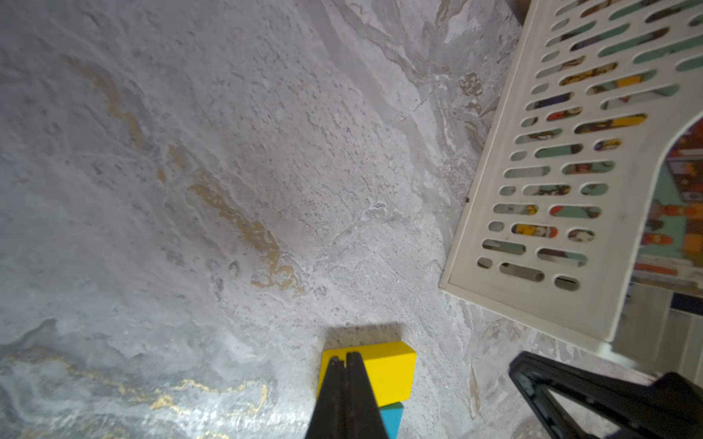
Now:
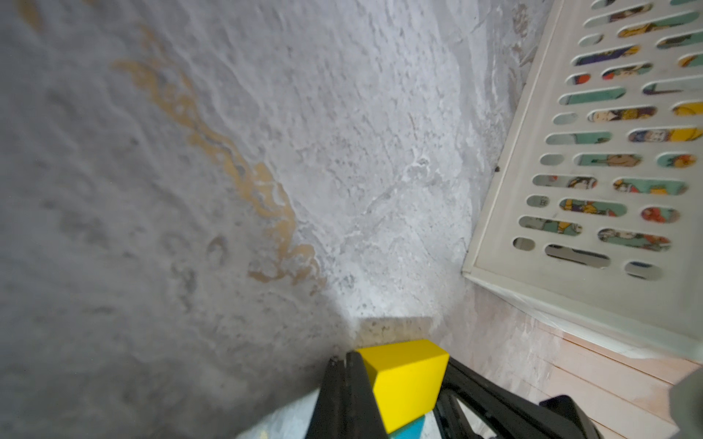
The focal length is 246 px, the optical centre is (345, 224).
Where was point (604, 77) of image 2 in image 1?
[549, 118]
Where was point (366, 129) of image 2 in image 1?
[326, 191]
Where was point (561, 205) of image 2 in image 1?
[512, 229]
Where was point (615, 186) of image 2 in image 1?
[551, 211]
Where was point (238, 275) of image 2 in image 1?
[245, 282]
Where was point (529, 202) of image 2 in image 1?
[490, 227]
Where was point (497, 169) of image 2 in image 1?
[467, 200]
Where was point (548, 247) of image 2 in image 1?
[502, 265]
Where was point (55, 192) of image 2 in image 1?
[166, 243]
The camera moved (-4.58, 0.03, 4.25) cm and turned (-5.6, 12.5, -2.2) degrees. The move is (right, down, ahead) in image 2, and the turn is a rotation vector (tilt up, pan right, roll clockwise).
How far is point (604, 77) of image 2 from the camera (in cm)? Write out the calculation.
In image 1: (549, 118)
Lens distortion: small, but non-square pixels can throw off triangulation
Depth by eye ≈ 13.6 cm
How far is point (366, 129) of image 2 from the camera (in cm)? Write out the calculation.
In image 1: (326, 191)
Lens distortion: small
With the camera's turn undone = (326, 191) rotated by (5.6, -12.5, 2.2) degrees = (271, 162)
Parallax in x = 271 − 366 = -95 px
Pixels from centre = 271 − 345 = -74 px
Depth = (focal length × move right − pixels from centre × move ahead) ÷ parallax = (246 × (-4.58) − (-74) × 4.25) ÷ (-95) = (-1126.68 − (-314.5)) ÷ (-95) = -812.18 ÷ (-95) = 8.5 cm
